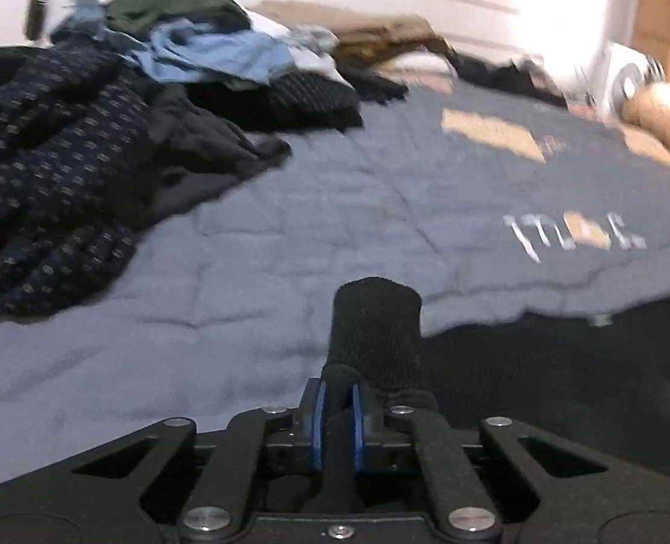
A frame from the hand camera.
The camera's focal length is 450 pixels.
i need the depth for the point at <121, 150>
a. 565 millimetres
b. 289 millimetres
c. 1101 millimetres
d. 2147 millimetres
b.
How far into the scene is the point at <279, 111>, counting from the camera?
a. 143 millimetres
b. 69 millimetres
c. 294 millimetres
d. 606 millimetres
d.
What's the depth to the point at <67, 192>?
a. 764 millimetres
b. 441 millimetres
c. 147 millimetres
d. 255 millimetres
d.
